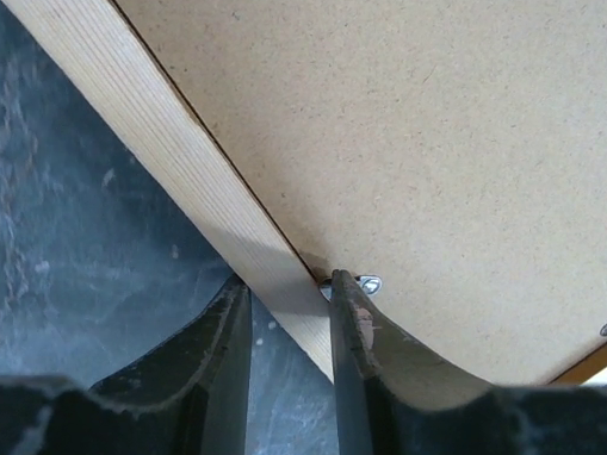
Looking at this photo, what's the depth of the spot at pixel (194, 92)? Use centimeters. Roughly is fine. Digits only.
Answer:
12
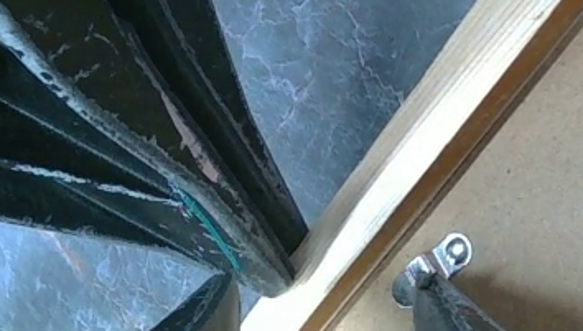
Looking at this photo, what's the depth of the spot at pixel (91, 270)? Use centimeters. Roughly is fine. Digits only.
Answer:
29
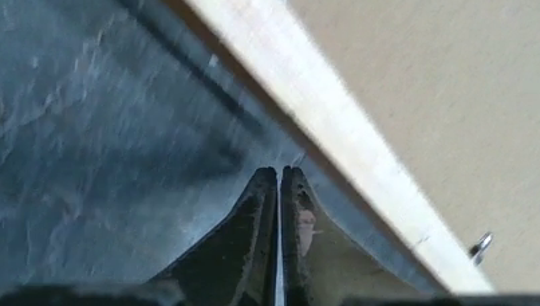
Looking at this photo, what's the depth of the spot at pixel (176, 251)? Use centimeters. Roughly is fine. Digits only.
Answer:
15
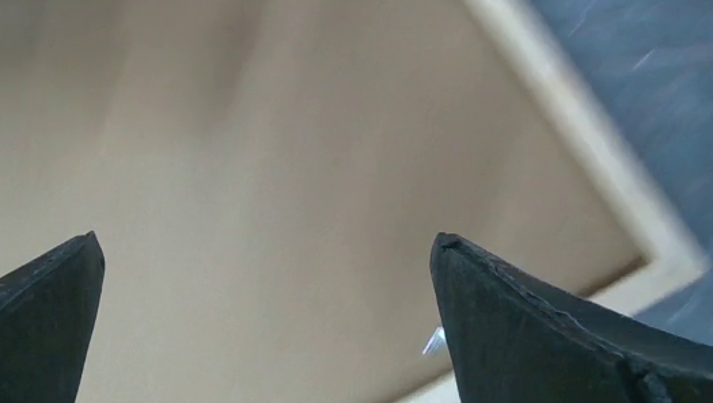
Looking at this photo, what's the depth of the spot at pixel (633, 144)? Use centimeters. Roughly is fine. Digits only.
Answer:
29
